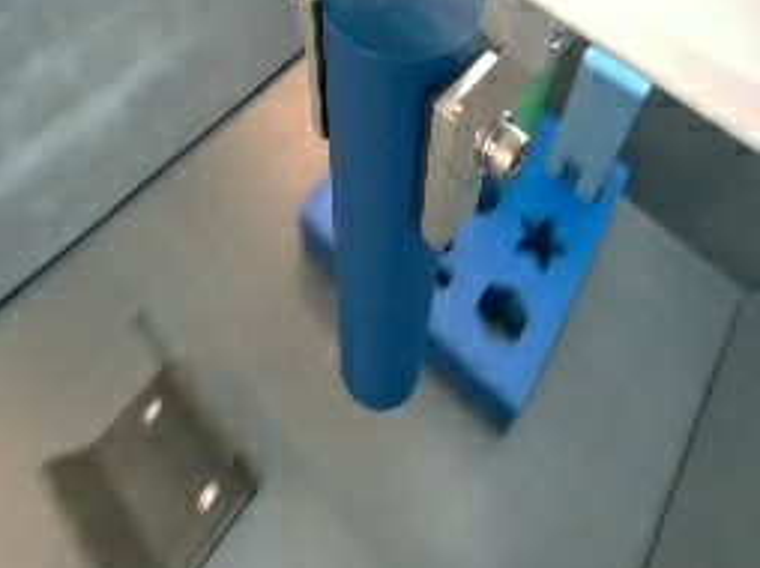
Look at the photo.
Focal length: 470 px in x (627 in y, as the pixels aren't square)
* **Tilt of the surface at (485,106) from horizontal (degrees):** 66
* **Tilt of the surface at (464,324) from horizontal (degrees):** 1
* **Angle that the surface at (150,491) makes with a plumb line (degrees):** 90
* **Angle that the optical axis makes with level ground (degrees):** 61
